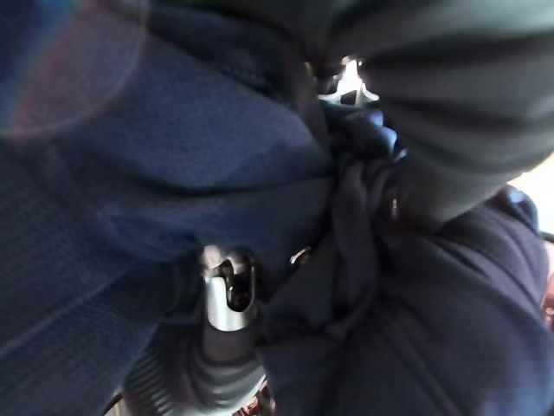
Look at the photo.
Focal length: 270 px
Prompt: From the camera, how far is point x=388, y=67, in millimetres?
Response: Looks like 69 millimetres.

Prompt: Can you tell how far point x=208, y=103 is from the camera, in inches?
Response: Looks like 3.2 inches.

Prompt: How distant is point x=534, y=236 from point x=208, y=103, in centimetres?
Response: Around 12.4 centimetres.

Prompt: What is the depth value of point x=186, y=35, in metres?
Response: 0.074 metres or so.

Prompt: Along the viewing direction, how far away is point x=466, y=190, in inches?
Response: Approximately 3.5 inches.

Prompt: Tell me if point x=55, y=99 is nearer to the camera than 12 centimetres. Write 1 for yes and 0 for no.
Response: 1

